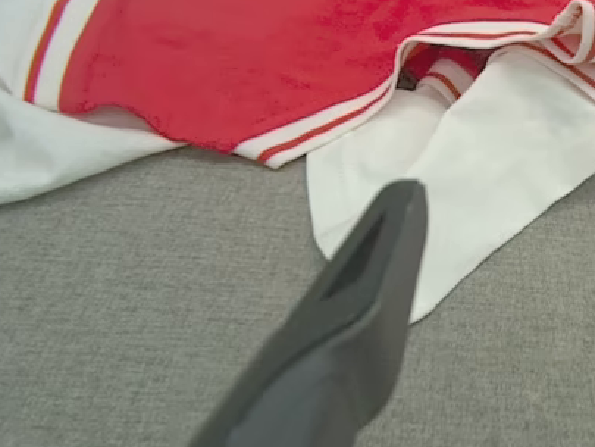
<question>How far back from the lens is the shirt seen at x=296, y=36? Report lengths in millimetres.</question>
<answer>282mm</answer>
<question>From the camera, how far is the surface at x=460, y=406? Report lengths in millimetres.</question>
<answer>195mm</answer>
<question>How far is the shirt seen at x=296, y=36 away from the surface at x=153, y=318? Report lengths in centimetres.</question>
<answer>11.9cm</answer>
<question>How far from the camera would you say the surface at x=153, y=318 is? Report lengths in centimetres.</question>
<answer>22.5cm</answer>
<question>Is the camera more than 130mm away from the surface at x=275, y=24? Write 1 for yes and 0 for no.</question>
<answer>1</answer>
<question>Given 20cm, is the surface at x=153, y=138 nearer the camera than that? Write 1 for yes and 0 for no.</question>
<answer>0</answer>
